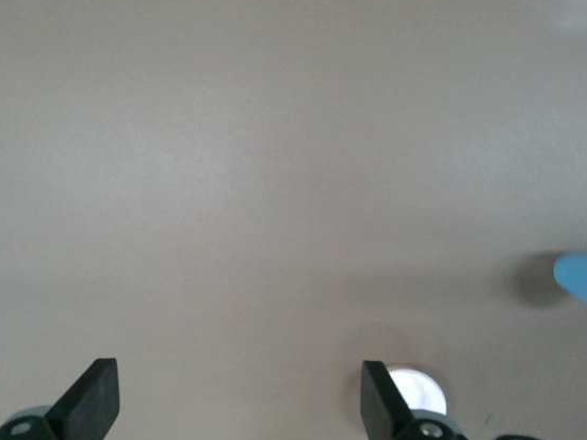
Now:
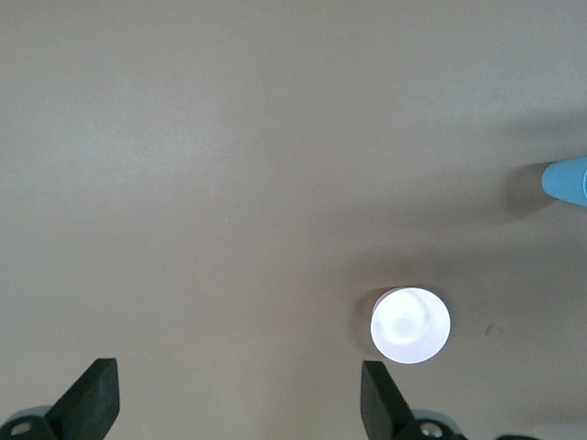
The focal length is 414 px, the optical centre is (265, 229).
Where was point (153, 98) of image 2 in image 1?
[163, 154]
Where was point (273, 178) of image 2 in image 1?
[275, 243]
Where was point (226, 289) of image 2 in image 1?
[219, 349]
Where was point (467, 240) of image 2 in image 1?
[470, 323]
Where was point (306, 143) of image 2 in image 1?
[311, 211]
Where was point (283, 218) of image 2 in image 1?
[283, 285]
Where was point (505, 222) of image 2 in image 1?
[512, 308]
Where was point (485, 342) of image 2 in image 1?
[483, 431]
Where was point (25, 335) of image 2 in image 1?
[16, 374]
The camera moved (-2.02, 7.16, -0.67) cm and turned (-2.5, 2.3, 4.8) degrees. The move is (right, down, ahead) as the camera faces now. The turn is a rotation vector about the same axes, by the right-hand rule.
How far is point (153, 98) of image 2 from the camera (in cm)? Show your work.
Same point in image 1: (163, 154)
Lens distortion: small
Corrected for the turn = (163, 154) rotated by (2.5, -2.3, -4.8) degrees = (137, 144)
Parallax in y = 144 - 98 = 46 px
Pixels from centre = 144 - 229 = -85 px
Depth = (focal length * move down - pixels from centre * move ahead) / parallax = (414 * 7.16 - (-85) * (-0.67)) / 46 = (2964.24 - 56.95) / 46 = 2907.29 / 46 = 63.2 cm
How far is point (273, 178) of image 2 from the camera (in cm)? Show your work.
Same point in image 1: (275, 243)
Lens distortion: small
Corrected for the turn = (275, 243) rotated by (2.5, -2.3, -4.8) degrees = (259, 225)
Parallax in y = 225 - 178 = 47 px
Pixels from centre = 225 - 229 = -4 px
Depth = (focal length * move down - pixels from centre * move ahead) / parallax = (414 * 7.16 - (-4) * (-0.67)) / 47 = (2964.24 - 2.68) / 47 = 2961.56 / 47 = 63.0 cm
